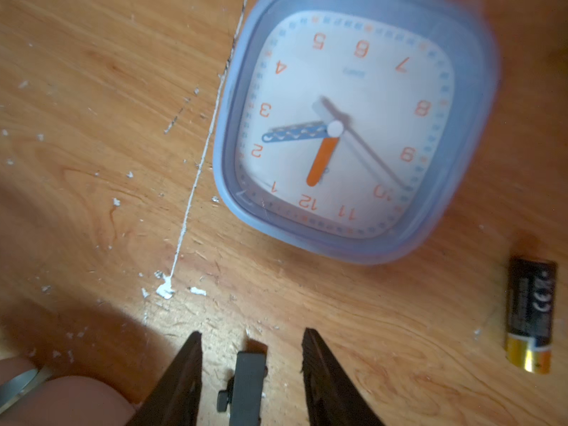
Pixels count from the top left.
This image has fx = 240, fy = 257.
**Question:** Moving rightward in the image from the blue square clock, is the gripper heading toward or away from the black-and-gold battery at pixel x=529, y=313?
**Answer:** Toward

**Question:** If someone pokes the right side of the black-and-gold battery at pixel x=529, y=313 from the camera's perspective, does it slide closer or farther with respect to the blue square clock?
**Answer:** Closer

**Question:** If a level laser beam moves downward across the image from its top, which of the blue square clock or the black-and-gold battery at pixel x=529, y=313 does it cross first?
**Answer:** The blue square clock

